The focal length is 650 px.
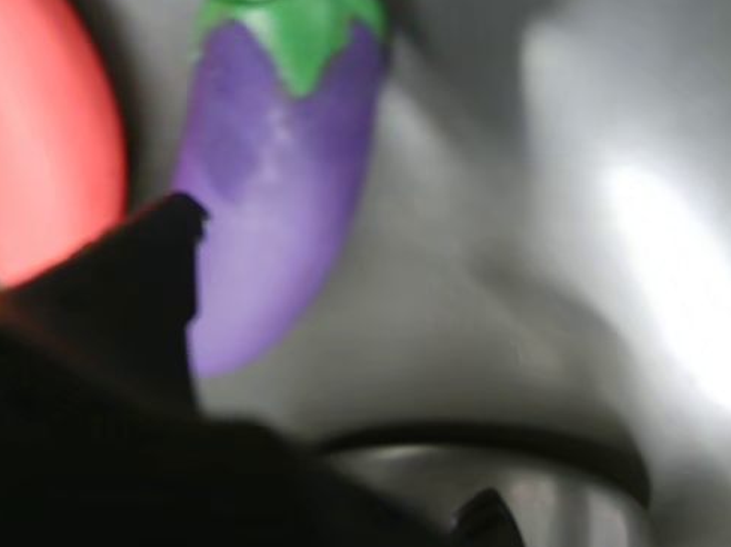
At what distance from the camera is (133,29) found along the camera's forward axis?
0.138 meters

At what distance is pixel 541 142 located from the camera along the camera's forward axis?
0.146m

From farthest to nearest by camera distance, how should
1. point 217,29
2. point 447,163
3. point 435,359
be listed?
point 435,359, point 447,163, point 217,29

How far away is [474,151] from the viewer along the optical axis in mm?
151

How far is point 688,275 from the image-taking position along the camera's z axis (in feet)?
0.540

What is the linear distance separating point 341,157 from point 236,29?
34 millimetres

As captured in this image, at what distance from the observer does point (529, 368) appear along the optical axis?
0.672 feet

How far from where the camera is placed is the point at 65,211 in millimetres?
147

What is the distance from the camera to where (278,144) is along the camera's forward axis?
12.2cm

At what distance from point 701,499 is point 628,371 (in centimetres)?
11.5

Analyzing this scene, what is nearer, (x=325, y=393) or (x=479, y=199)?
(x=479, y=199)

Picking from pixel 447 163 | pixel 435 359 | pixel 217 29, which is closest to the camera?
pixel 217 29

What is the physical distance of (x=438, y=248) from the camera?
17.5 centimetres

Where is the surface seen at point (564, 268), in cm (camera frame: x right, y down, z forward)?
(5.5, -0.2, 17.2)

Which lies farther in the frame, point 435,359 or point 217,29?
point 435,359

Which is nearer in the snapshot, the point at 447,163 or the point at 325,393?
the point at 447,163

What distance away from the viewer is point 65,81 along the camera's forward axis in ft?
0.424

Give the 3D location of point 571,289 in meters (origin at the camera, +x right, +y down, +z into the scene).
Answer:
(0.059, 0.004, 0.177)

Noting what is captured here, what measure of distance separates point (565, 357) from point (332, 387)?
0.084 metres

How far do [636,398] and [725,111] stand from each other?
0.114 m

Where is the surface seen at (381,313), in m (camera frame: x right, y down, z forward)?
(0.005, 0.012, 0.198)

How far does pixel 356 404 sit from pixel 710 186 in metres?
0.149

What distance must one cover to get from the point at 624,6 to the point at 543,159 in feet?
0.149
